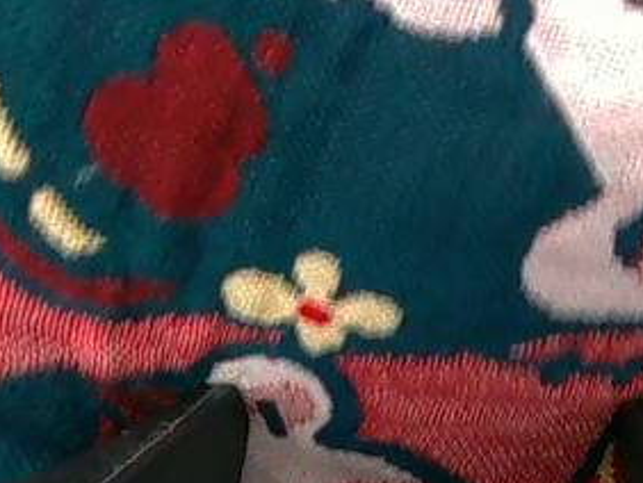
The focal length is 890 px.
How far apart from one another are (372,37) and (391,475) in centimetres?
6.4

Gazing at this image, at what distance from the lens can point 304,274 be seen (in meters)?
0.124

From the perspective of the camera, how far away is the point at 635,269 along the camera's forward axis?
4.66 inches

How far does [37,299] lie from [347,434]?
0.047m

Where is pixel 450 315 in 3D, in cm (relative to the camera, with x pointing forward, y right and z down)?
(12.3, 1.8, 1.0)

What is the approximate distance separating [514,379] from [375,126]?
41 millimetres

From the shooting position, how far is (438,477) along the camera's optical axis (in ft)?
0.433

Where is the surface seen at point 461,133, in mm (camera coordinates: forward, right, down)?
(115, 18, -14)

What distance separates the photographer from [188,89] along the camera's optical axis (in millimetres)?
120

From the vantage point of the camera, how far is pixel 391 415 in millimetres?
129

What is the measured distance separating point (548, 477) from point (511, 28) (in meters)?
0.066

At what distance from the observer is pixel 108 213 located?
0.126 meters

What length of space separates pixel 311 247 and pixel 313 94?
2.0 centimetres

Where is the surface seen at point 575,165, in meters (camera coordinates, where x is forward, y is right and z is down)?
(0.114, 0.033, -0.010)

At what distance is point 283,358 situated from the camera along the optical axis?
12.9 cm

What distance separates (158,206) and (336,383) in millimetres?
35

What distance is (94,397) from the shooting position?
0.134 meters

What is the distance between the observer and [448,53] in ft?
0.373
